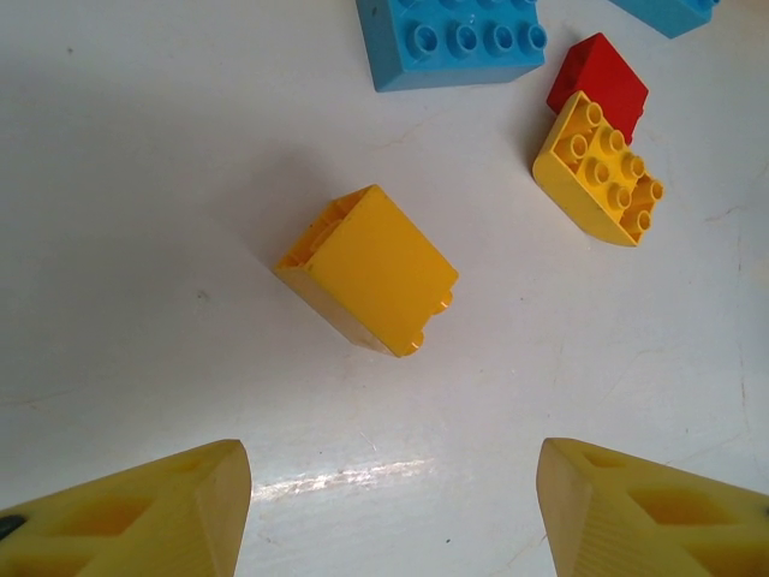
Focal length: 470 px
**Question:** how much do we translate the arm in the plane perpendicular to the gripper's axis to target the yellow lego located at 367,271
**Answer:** Shift 0.3 in to the left and 0.8 in up.

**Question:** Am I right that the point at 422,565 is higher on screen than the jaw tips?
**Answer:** No.

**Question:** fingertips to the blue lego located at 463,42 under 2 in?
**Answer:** no

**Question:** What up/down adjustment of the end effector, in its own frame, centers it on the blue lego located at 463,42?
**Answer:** The gripper's vertical error to the blue lego located at 463,42, expressed in its own frame, is 3.1 in up.

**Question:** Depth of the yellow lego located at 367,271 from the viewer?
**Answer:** Roughly 5.0 in from the viewpoint.

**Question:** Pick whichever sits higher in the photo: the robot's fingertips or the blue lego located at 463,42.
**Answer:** In the photo, the blue lego located at 463,42 appears higher than the robot's fingertips.

